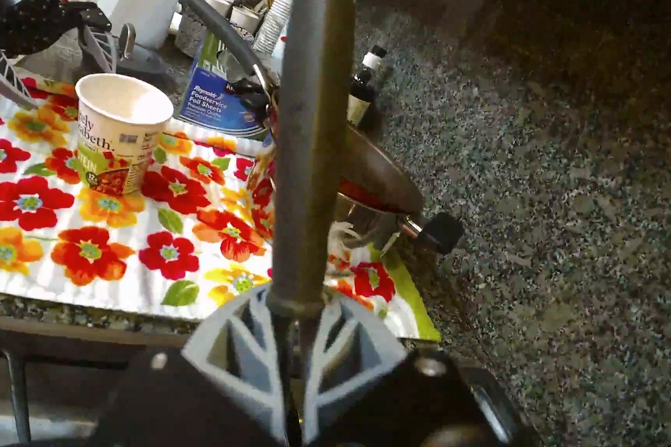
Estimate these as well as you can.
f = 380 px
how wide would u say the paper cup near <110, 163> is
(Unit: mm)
71mm

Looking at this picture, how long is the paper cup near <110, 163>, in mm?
120mm

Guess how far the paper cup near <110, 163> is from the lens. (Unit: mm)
343mm

